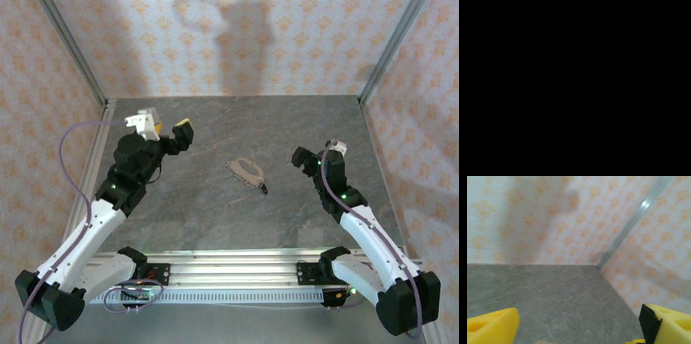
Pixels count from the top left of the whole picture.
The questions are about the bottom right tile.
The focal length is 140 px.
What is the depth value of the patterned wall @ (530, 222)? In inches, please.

20.4 inches

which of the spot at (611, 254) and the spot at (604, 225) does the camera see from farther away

The spot at (611, 254)

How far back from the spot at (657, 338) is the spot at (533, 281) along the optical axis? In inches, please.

20.0 inches

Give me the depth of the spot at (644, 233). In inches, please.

30.1 inches

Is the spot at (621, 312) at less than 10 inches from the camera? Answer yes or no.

No

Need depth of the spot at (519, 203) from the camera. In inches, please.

17.9 inches

